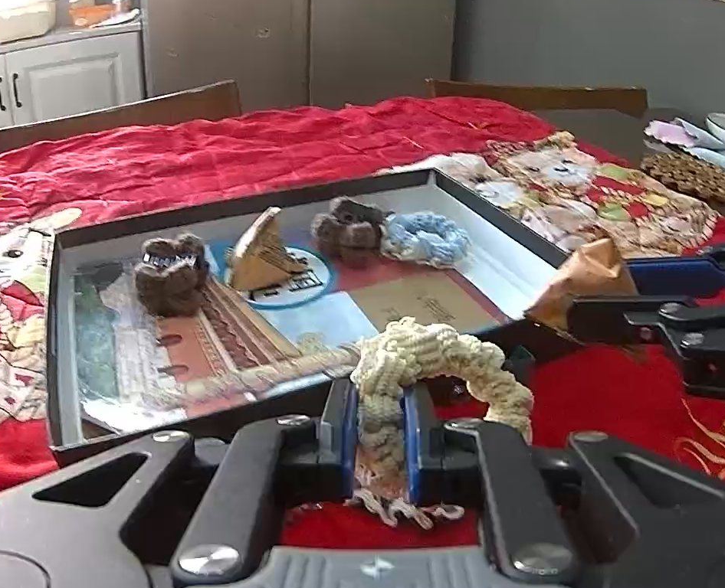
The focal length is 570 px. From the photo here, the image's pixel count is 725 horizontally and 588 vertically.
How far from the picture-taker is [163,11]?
4.193ft

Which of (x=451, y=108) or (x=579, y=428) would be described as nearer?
(x=579, y=428)

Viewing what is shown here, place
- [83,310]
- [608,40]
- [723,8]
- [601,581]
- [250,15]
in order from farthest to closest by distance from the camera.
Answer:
[250,15], [608,40], [723,8], [83,310], [601,581]

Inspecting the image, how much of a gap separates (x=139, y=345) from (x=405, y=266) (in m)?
0.194

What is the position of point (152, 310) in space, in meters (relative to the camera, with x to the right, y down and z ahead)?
(-0.135, 0.012, 0.351)

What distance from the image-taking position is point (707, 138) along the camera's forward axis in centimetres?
75.5

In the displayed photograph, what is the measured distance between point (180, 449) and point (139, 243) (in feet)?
1.131

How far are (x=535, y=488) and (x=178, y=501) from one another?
55 millimetres

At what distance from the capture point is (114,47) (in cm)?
157.5

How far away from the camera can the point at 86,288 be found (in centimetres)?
36.8

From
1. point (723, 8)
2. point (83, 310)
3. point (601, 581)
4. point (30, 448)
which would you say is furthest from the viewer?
point (723, 8)

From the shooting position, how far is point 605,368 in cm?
32.7

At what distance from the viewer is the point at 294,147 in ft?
2.100

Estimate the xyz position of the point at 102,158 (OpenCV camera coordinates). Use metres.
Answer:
(-0.291, -0.147, 0.577)

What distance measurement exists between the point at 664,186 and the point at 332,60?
117.2 cm

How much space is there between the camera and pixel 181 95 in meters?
0.829

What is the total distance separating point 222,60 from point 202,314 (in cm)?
126.3

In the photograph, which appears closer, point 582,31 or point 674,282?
point 674,282

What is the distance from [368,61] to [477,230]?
1.286 metres

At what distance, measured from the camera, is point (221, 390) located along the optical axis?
0.976 feet

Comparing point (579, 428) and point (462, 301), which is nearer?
point (579, 428)

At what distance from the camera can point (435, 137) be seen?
0.669m

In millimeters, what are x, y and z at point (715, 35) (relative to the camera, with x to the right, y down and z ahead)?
(706, -507, 894)
